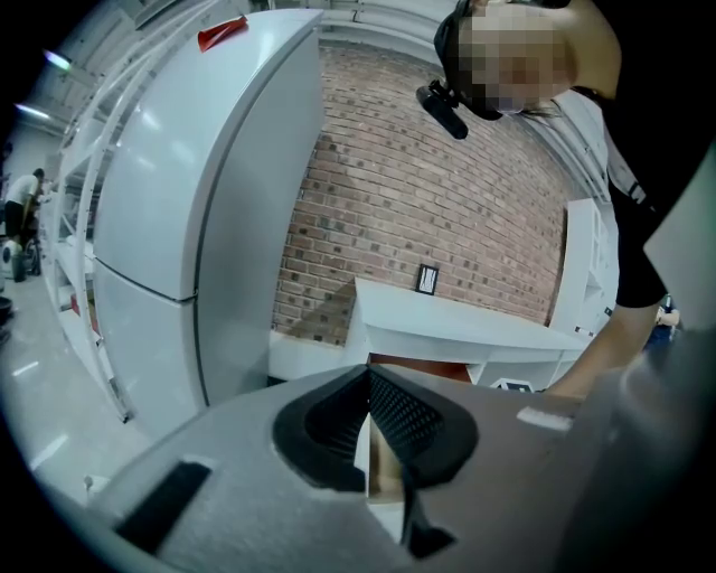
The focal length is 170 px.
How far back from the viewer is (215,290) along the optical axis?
322 mm

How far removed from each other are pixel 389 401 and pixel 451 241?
0.972 metres

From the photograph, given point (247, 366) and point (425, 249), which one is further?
point (425, 249)

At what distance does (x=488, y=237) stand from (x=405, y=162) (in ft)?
2.194

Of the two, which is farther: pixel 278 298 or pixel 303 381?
pixel 278 298

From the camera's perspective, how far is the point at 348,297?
0.853m

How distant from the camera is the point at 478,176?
82.8cm

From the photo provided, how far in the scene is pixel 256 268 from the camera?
51.2 centimetres

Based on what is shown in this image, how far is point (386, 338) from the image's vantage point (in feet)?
1.020

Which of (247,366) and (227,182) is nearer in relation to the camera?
(227,182)

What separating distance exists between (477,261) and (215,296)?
1.198m

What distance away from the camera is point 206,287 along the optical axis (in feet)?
0.943

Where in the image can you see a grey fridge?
(191, 190)

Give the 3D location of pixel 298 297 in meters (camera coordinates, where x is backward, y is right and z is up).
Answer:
(-0.827, -0.329, -0.074)

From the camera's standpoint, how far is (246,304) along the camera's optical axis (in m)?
0.491

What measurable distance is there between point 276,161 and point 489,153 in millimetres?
1290

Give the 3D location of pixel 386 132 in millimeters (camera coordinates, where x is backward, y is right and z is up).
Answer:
(-746, 132, 831)

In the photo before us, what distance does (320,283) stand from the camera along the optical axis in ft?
2.722
